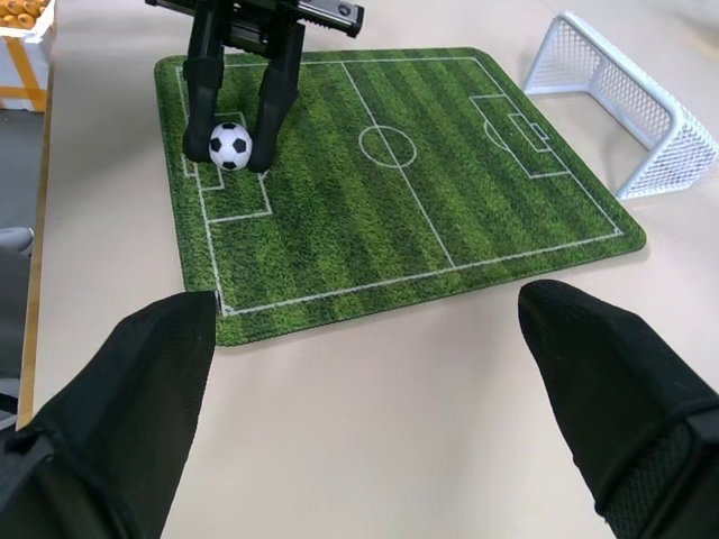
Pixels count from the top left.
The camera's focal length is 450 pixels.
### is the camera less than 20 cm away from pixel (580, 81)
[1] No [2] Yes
[1] No

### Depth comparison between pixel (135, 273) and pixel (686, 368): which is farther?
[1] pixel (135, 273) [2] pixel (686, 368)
[1] pixel (135, 273)

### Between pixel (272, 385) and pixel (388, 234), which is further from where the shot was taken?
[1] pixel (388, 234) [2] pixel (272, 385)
[1] pixel (388, 234)

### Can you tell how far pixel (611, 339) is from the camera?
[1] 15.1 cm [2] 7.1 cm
[2] 7.1 cm

